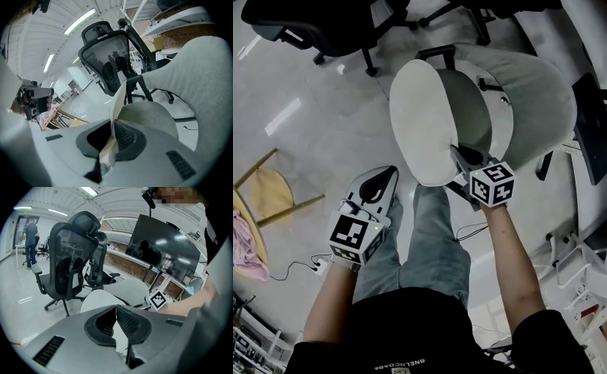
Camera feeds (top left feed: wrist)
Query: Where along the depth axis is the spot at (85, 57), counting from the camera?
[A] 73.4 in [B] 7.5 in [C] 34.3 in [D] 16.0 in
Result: [D] 16.0 in
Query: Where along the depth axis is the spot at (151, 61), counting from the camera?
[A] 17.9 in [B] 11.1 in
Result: [A] 17.9 in
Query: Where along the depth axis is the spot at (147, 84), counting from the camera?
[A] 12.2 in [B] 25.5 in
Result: [A] 12.2 in
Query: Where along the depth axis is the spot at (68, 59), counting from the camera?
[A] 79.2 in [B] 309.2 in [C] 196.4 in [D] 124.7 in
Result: [D] 124.7 in
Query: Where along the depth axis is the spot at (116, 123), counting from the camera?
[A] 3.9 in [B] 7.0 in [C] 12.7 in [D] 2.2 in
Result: [A] 3.9 in
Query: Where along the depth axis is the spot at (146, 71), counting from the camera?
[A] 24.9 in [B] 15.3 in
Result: [A] 24.9 in
